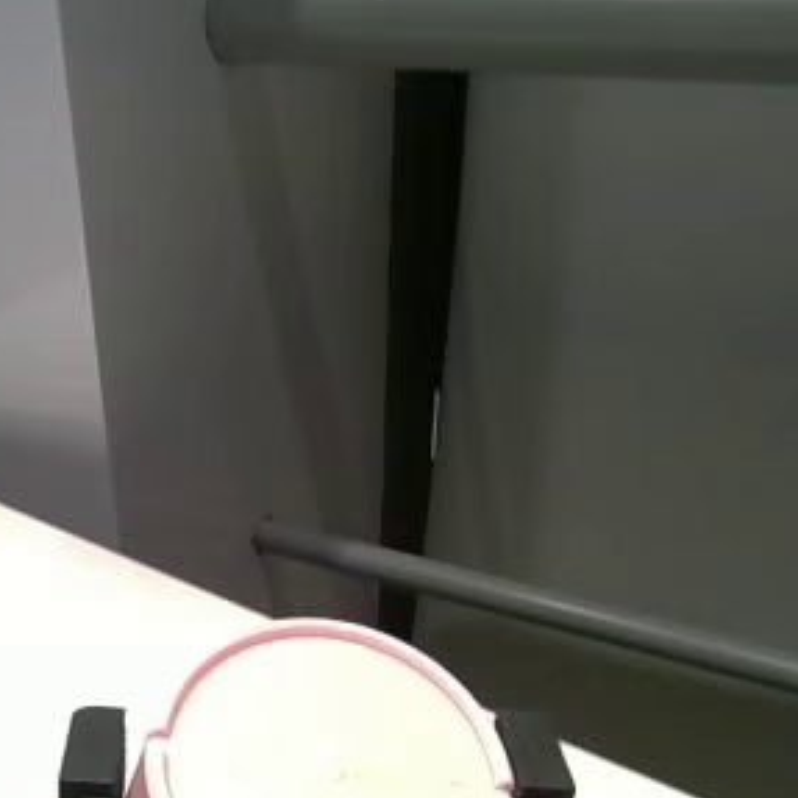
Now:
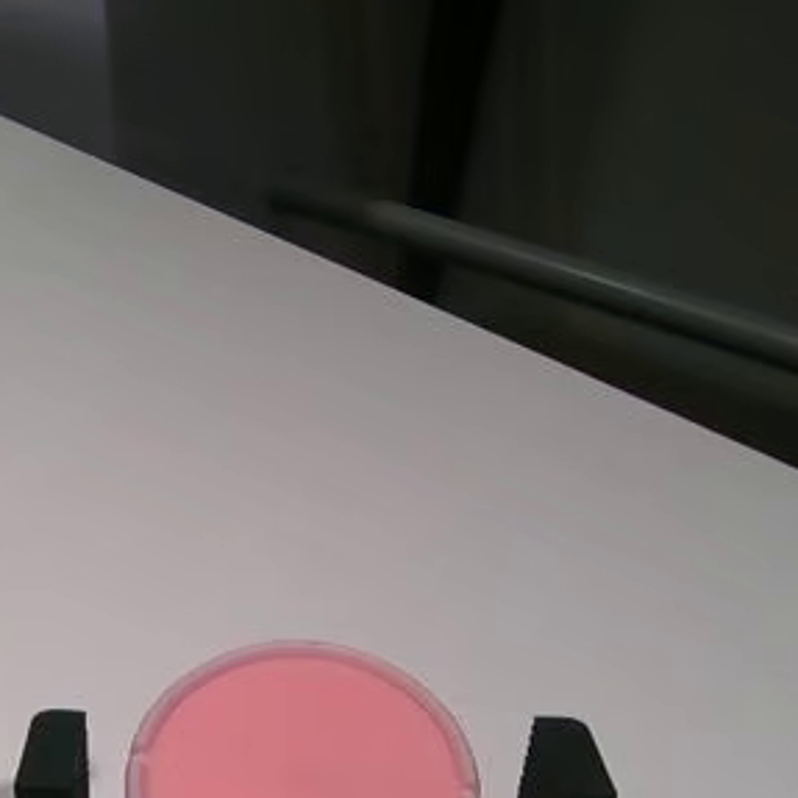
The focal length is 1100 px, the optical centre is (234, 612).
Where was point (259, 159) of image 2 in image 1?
[242, 517]
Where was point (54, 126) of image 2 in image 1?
[65, 511]
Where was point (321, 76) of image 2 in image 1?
[291, 444]
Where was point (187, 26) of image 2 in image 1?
[173, 427]
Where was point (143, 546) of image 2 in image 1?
out of view
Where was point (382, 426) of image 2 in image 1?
hidden
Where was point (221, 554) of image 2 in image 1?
out of view
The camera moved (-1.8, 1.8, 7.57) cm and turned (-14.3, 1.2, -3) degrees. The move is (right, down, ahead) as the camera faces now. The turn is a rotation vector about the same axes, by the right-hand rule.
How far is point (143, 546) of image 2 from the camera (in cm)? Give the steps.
Same point in image 1: out of view, so can't triangulate
Estimated depth ≈ 31.2 cm
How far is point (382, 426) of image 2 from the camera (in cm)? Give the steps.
Same point in image 1: hidden, so can't triangulate
Estimated depth ≈ 35.0 cm
